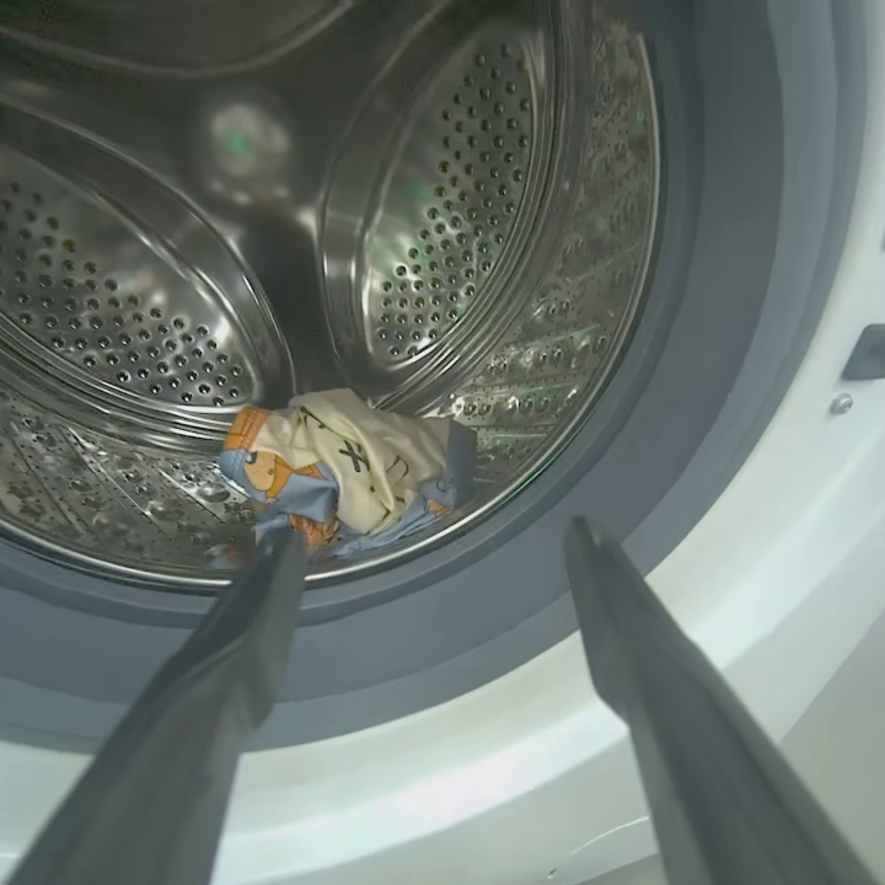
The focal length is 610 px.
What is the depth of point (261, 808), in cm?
26.7
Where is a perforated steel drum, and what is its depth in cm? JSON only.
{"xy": [122, 231], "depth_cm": 42.8}
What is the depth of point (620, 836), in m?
0.396
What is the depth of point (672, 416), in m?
0.224
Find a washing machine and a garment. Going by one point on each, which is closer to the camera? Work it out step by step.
Washing machine: at (706, 241), depth ~ 19.4 cm
Garment: at (357, 471), depth ~ 30.5 cm
Compare the depths: 19.4 < 30.5
Closer: washing machine
